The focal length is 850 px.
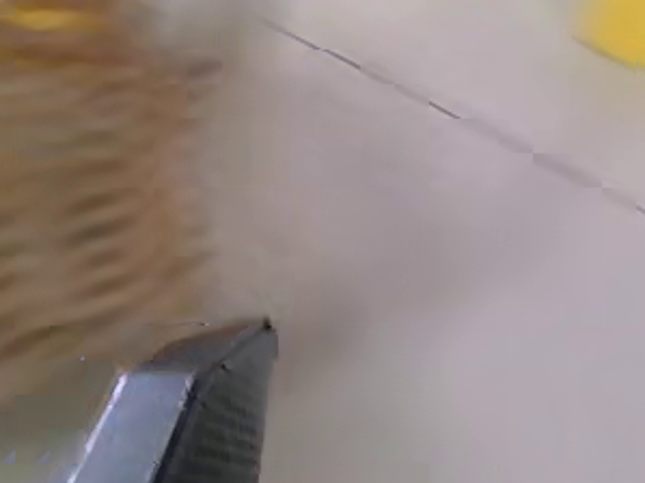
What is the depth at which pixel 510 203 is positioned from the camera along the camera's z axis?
0.901ft

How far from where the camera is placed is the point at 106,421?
72 mm

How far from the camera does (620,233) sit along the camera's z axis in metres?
0.270

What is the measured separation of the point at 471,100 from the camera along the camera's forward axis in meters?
0.319

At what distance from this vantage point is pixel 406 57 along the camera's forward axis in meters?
0.335

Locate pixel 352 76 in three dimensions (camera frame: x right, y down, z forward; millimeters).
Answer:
(12, -61, 320)

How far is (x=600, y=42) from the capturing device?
0.361 metres

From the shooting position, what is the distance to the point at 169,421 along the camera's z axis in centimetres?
7.0

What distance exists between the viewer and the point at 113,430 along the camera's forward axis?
71 mm

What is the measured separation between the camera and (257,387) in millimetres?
93

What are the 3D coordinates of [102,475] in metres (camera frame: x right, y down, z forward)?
(-0.017, 0.018, 0.066)
